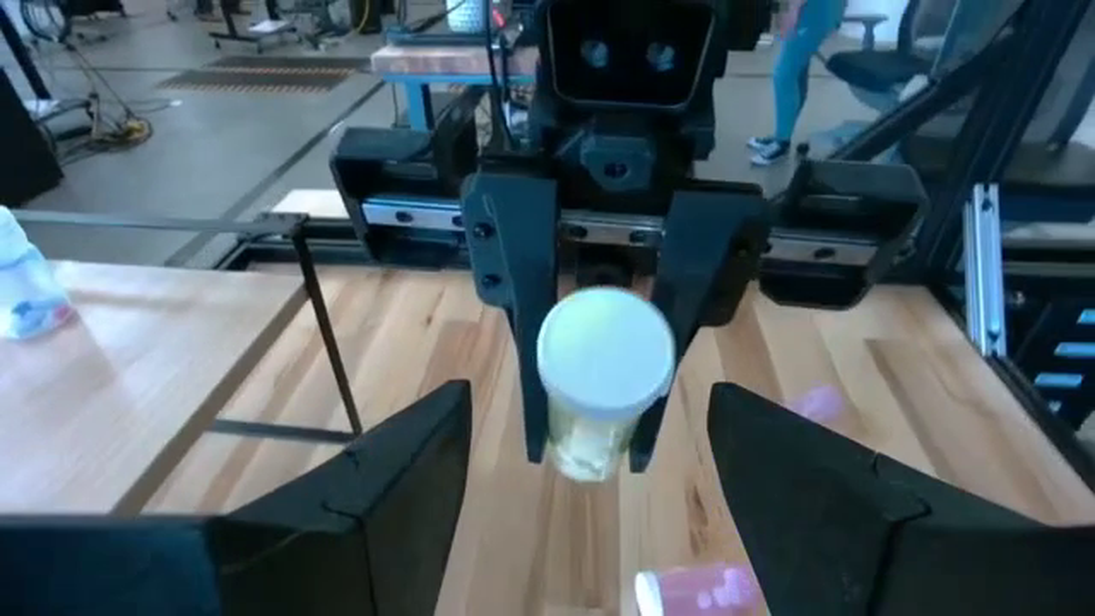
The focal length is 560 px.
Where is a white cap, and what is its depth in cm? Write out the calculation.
Location: (606, 349)
Endpoints: (538, 354), (674, 354)
Span in the image = 674 - 538 = 136 px
Physical span ≈ 2.6 cm
Depth = focal length * physical span / span in the image = 560 * 2.6 / 136 = 10.7 cm
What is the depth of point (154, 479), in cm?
21.9
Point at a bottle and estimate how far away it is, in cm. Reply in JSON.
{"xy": [36, 307], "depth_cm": 28.6}
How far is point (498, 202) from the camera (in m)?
0.16
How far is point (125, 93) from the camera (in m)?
4.13
